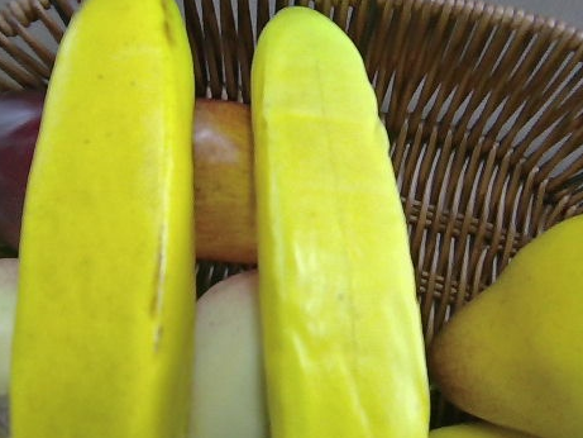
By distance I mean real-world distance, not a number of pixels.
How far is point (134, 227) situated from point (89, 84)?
38mm

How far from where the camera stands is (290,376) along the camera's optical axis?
120 mm

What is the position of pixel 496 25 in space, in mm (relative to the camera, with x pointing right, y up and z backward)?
(66, 62, -187)

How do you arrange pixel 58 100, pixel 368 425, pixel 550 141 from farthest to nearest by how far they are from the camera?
pixel 550 141 > pixel 58 100 > pixel 368 425

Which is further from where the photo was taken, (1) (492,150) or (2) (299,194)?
(1) (492,150)

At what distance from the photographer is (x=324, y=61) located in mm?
150

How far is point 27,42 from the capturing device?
19.6 centimetres

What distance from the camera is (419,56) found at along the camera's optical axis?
20.0cm

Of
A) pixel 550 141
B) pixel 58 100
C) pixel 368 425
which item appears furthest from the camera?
pixel 550 141

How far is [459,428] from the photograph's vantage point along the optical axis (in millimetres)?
205

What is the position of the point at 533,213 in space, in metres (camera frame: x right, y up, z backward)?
(0.091, 0.002, -0.223)

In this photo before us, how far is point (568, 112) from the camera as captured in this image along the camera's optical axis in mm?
203

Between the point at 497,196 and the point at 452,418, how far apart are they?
8.2cm

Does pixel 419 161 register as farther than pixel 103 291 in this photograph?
Yes

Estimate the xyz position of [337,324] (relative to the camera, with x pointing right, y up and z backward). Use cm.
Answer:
(0.9, -2.2, -12.1)

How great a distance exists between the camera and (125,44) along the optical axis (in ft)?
0.471

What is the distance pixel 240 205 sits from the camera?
17.5cm

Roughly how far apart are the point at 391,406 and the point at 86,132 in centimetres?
9.1

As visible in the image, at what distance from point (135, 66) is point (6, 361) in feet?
0.274

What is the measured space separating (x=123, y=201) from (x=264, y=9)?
0.313ft

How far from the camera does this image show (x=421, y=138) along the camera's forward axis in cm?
22.3

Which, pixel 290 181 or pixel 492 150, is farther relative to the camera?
pixel 492 150
